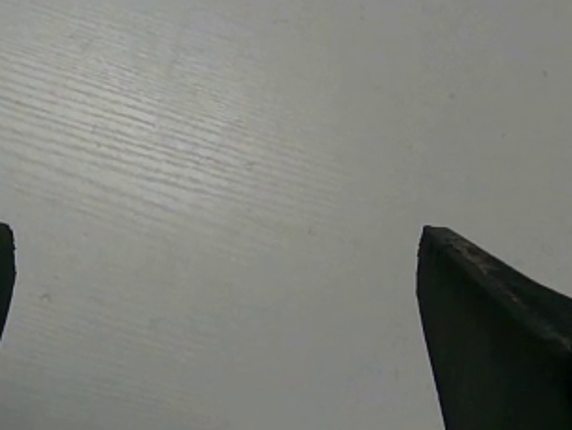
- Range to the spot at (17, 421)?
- 34.2 centimetres
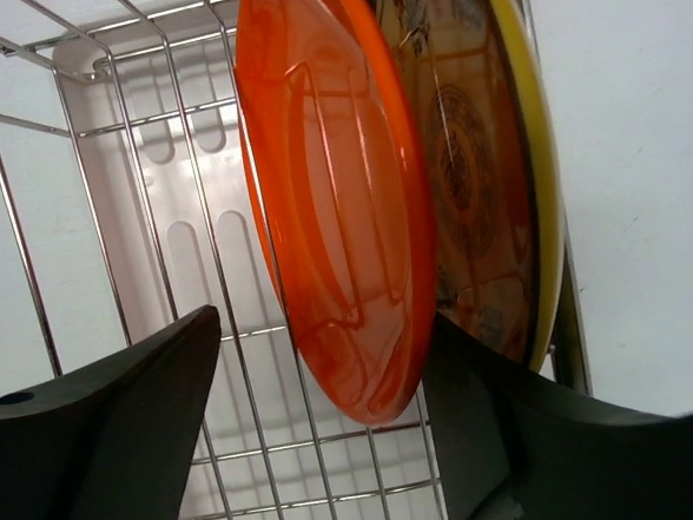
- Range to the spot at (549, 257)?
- 8.5 centimetres
